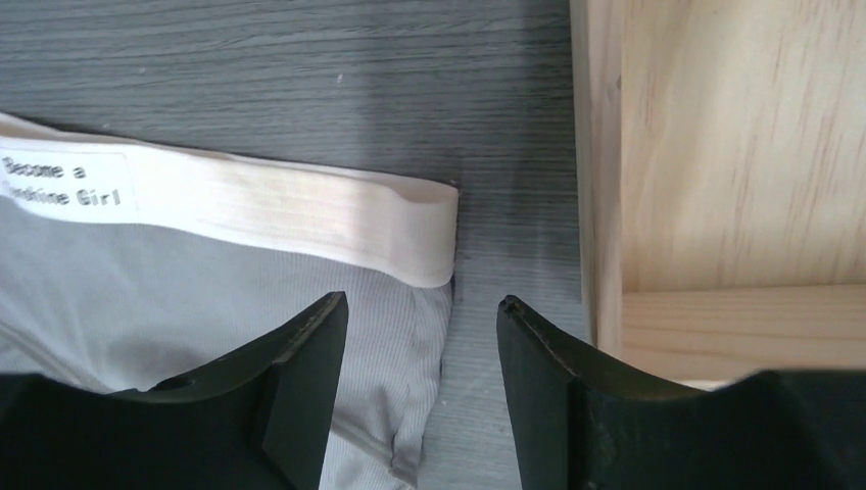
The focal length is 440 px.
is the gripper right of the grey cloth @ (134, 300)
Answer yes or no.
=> Yes.
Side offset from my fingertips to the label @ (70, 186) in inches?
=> 5.6 in left.
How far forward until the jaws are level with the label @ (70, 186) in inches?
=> 2.1 in.
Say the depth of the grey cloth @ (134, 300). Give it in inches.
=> 8.8 in.
